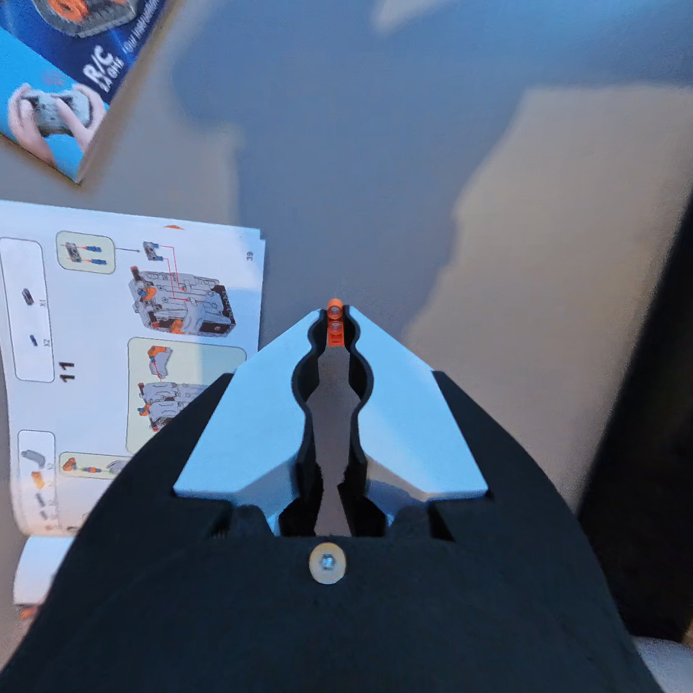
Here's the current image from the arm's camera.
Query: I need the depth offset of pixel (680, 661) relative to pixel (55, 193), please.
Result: 75 mm
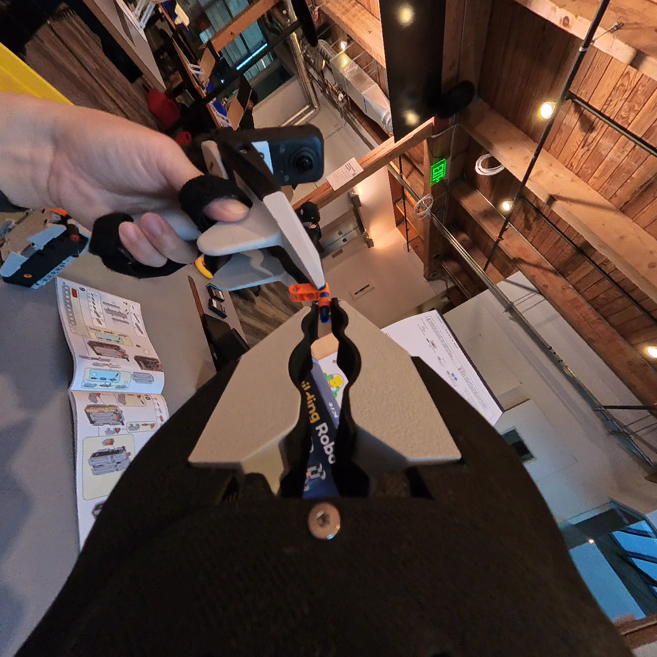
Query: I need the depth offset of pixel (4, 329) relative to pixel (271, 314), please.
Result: -3208 mm
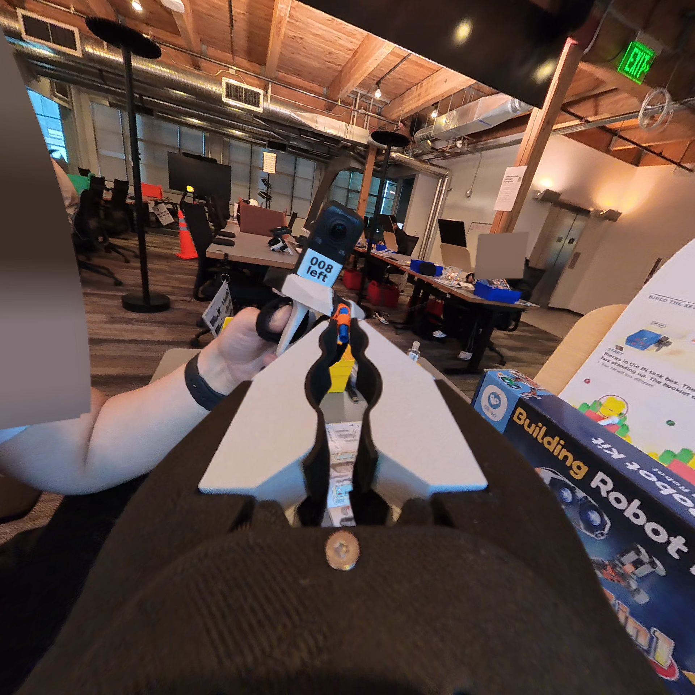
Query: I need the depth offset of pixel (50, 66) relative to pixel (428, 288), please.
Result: 1650 mm
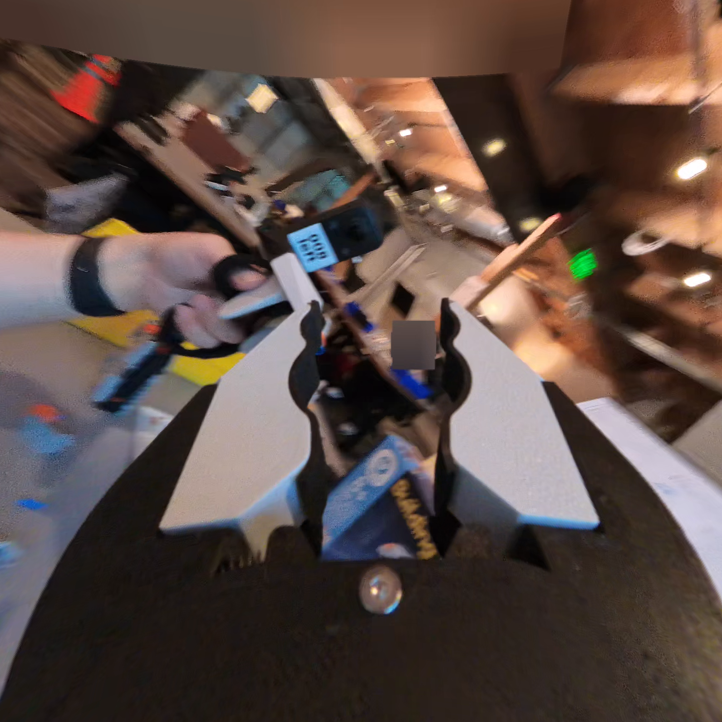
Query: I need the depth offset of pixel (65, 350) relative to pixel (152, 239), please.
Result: 204 mm
